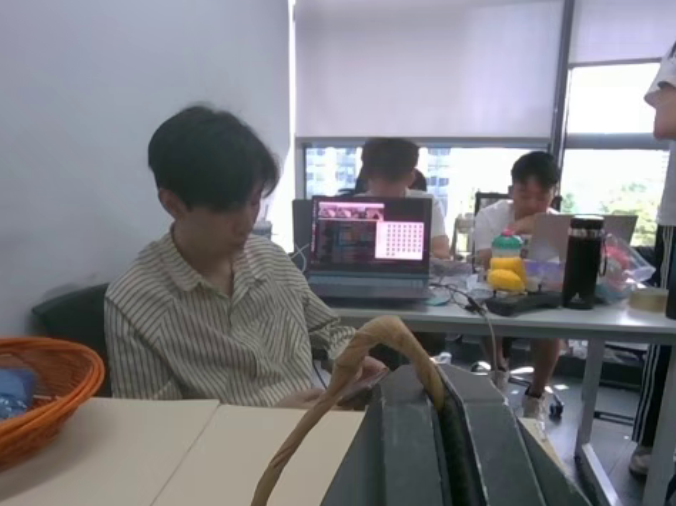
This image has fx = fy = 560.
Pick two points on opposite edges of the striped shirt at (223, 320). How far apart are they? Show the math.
True size ≈ 45.6 cm
Edge pixels: (105, 316), (339, 324)
Size in the image = √((339 - 105)² + (324 - 316)²) = 234 px
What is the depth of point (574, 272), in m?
1.255
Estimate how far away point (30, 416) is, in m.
0.528
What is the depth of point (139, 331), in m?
0.897
